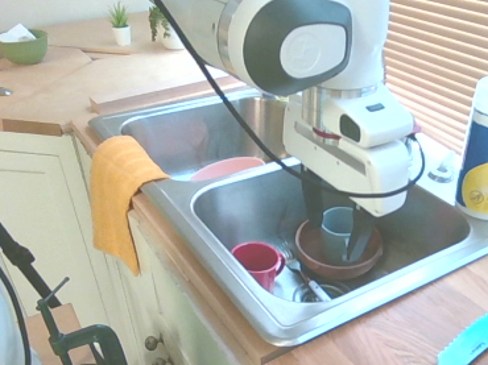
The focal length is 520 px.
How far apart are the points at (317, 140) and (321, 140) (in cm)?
0.9
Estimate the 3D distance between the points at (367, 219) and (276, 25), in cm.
25.2
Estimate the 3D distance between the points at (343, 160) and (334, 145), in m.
0.023
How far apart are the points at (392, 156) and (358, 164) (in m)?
0.046
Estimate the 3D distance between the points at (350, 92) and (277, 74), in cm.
10.2
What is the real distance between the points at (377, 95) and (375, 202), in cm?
11.0
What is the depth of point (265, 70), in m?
0.446
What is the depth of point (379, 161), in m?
0.519
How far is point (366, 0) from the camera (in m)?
0.474
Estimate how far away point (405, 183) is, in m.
0.548
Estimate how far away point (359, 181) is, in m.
0.565
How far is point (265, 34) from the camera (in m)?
0.430
